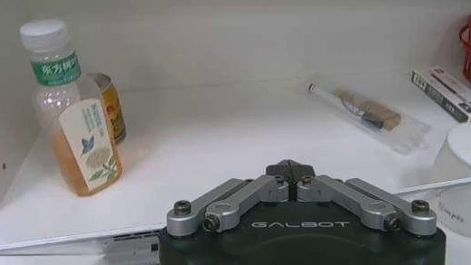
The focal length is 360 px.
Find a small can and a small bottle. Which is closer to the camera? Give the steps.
Small can: at (105, 80), depth ≈ 47.2 cm
Small bottle: at (67, 99), depth ≈ 35.9 cm
Depths: 35.9 < 47.2
Closer to the camera: small bottle
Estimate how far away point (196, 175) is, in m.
0.453
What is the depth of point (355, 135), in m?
0.530
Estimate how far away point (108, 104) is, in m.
0.459
